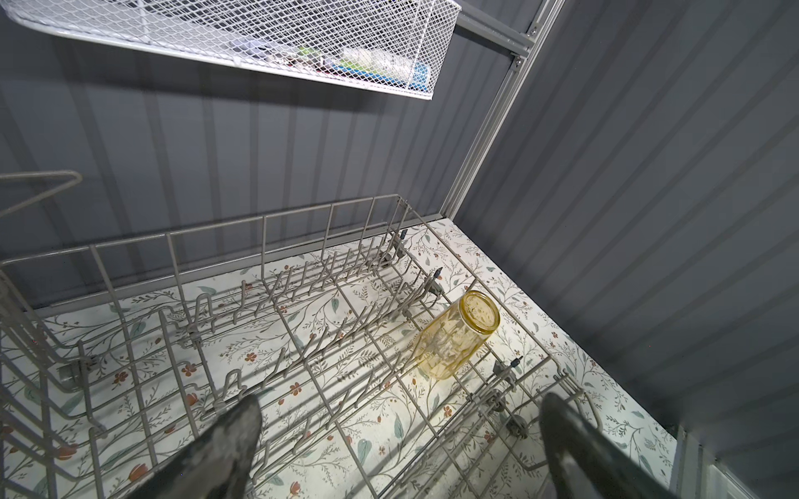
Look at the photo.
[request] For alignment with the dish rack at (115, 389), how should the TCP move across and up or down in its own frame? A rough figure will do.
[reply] You'd move 34 centimeters to the left and 21 centimeters down.
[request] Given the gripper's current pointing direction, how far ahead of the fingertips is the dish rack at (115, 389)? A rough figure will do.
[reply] 17 centimeters more.
